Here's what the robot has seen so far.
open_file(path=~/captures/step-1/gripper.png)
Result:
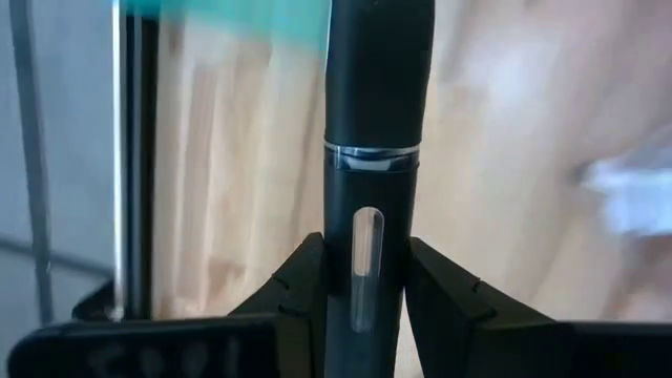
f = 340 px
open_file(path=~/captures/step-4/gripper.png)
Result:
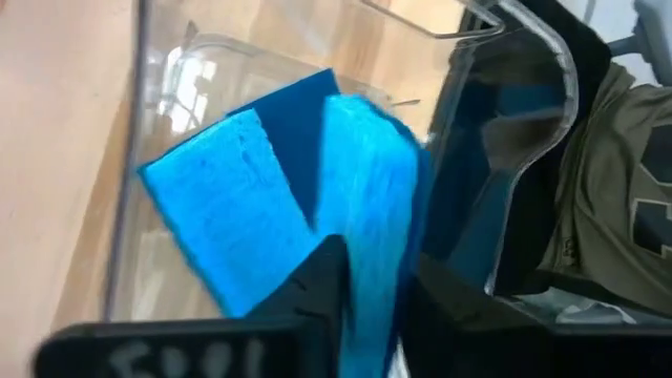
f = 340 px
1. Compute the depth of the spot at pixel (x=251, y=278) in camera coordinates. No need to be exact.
Looks like 18 cm.
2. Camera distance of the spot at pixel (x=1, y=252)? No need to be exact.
The camera is 15 cm from the spot at pixel (x=1, y=252).
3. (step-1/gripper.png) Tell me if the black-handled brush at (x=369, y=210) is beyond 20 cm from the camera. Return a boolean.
False
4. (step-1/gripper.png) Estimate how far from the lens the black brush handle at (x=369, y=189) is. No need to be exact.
It's roughly 8 cm from the lens.
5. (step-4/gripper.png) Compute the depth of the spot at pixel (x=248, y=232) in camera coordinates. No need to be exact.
It's about 18 cm away.
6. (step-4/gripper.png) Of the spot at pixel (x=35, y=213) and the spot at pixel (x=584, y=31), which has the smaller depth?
The closer one is the spot at pixel (x=35, y=213).
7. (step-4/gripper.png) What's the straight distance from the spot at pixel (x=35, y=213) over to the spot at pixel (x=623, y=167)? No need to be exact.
Somewhere around 62 cm.
